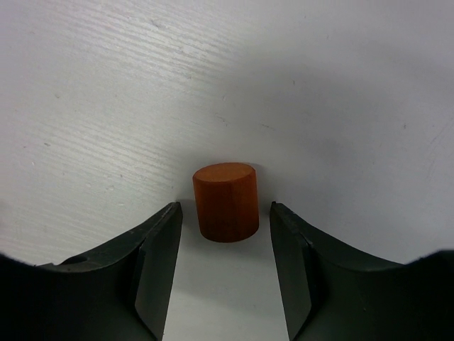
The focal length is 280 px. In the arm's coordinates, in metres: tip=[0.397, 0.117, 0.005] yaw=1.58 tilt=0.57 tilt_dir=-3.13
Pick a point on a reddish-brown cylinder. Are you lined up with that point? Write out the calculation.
Reddish-brown cylinder: pixel (226, 201)
Where the gripper would land: (224, 208)
Offset right in the image ≈ 0.001 m
Offset up in the image ≈ 0.014 m
Image right, in the arm's axes = (cos(yaw), sin(yaw)) = (cos(1.58), sin(1.58)) = (-0.009, 1.000)
Image up, in the arm's axes = (-sin(yaw), cos(yaw)) = (-1.000, -0.009)
Move = offset right * image right + offset up * image up = 0.001 * (-0.009, 1.000) + 0.014 * (-1.000, -0.009) = (-0.014, 0.001) m
Target = tip + move = (0.397, 0.117) + (-0.014, 0.001) = (0.383, 0.118) m
Distance to move = sqrt((-0.014)^2 + 0.001^2) = 0.014 m
Lined up (within 0.02 m)? 0.014 < 0.02, so yes
